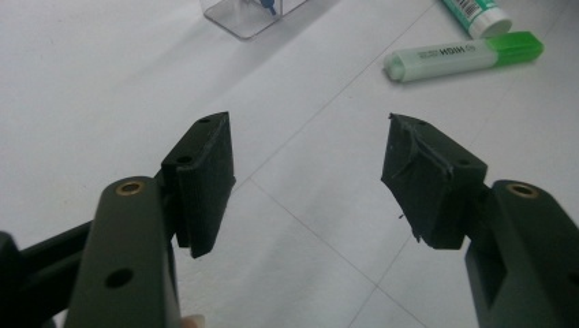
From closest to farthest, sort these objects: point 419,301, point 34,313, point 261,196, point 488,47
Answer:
point 34,313 → point 419,301 → point 261,196 → point 488,47

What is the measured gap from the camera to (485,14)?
8.85 inches

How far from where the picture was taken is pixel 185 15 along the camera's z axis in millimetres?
259

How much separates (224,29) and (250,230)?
0.176 meters

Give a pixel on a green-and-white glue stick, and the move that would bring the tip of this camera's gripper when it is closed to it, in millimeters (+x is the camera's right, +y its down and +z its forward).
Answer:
(475, 15), offset (142, -112, 123)

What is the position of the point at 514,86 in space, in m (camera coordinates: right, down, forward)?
(0.168, -0.058, 0.219)

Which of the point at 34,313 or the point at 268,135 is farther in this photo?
the point at 268,135

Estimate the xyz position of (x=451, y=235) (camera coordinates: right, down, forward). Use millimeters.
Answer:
(47, 21, 86)

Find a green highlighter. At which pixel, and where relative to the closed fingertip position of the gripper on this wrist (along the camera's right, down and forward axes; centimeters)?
[466,56], offset (12.4, -7.4, 10.7)

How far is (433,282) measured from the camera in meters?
0.151

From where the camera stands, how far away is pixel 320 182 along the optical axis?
17.9 cm

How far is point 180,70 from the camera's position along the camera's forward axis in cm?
22.6

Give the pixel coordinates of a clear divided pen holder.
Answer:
(249,15)

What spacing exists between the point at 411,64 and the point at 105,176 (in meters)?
0.216

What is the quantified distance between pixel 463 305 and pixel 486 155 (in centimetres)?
9.6

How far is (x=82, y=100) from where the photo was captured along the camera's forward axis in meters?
0.211

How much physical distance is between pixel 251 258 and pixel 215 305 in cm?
2.8

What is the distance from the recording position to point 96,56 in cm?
23.3

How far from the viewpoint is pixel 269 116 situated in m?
0.204

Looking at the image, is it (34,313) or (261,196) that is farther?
(261,196)
